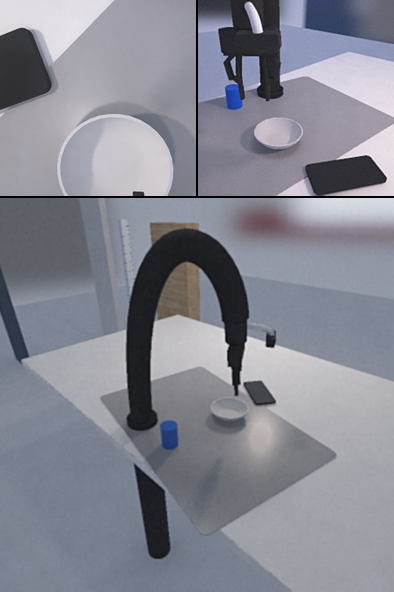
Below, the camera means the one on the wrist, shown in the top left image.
**Question:** Give me the direct distance from the bowl located at (114,159) to point (2,6). Use cm. Return JSON.
**Answer:** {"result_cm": 20.1}

**Question:** Give me the direct distance from point (102,69) to point (57,108). Use cm. Return JSON.
**Answer:** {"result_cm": 6.5}

**Question:** Give me the direct distance from point (165,145) to point (19,152). Use cm. Return JSON.
**Answer:** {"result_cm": 16.1}

**Question:** Give me the direct distance from point (28,2) to point (103,175). Use cm. Return JSON.
**Answer:** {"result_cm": 20.0}

**Question:** How far into the scene is the bowl located at (114,159), counting from the camera (cm)? Return JSON.
**Answer:** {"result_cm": 24.3}

**Question:** What's farther from the viewpoint: point (165,145) or point (103,175)? Return JSON.
**Answer:** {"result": "point (103,175)"}

**Question:** Distance of point (28,2) from the lens (cm)? Return JSON.
**Answer:** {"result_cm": 24.3}

**Question:** Along the viewing direction, how far away is point (2,6) (cm)? Return JSON.
**Answer:** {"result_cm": 24.7}

